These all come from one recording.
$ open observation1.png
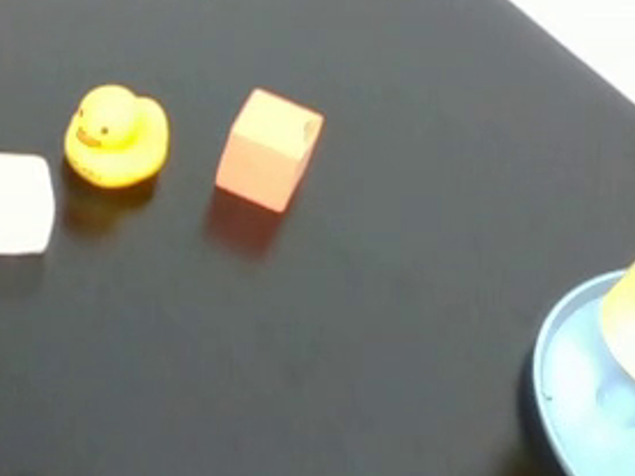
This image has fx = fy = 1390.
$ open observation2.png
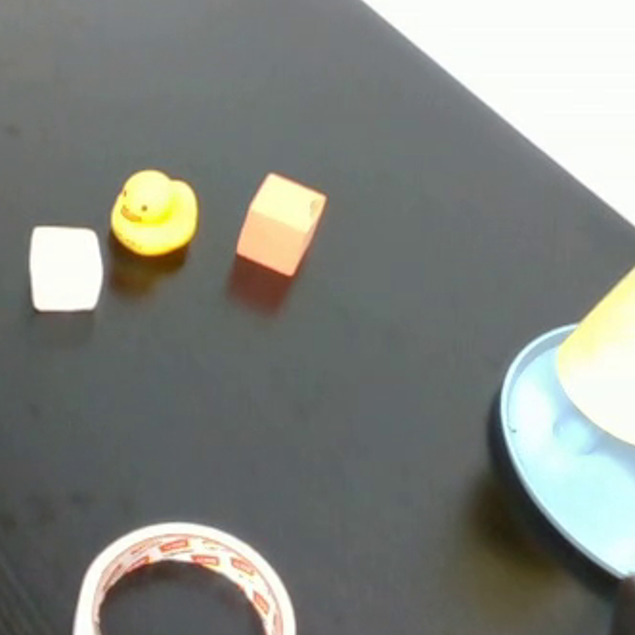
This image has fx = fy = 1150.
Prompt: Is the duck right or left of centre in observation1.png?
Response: left

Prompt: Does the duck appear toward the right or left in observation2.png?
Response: left

